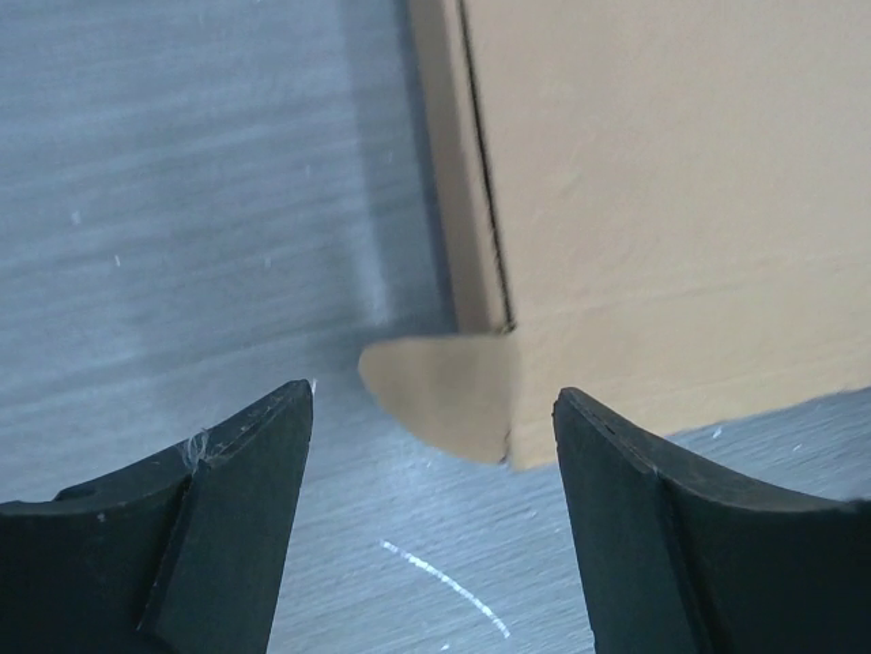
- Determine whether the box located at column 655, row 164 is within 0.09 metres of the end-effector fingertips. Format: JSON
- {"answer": false}
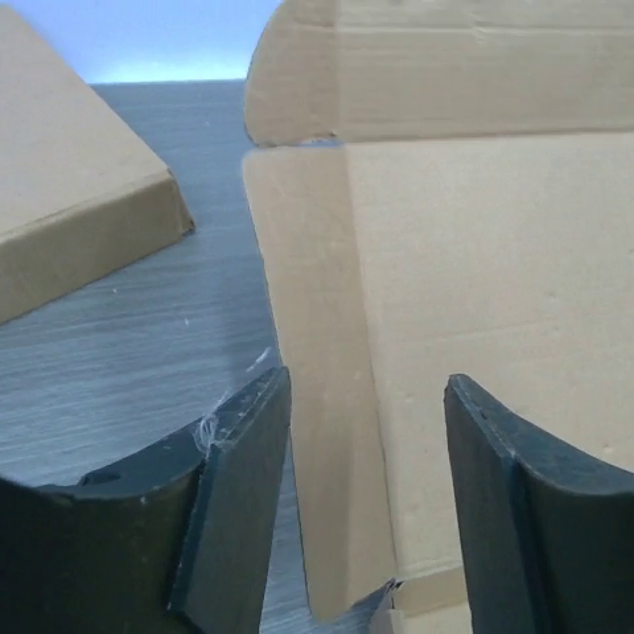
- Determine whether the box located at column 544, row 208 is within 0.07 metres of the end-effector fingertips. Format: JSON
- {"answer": false}
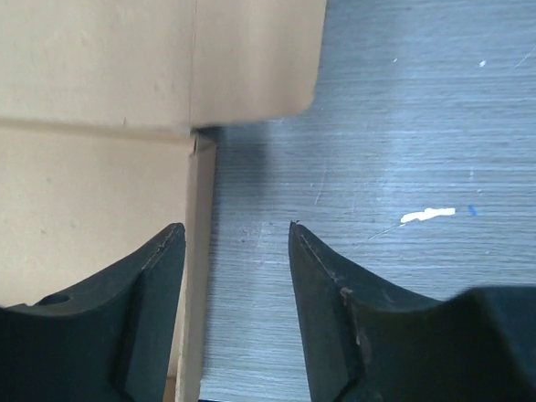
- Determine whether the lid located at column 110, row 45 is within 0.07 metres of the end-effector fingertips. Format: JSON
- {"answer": false}
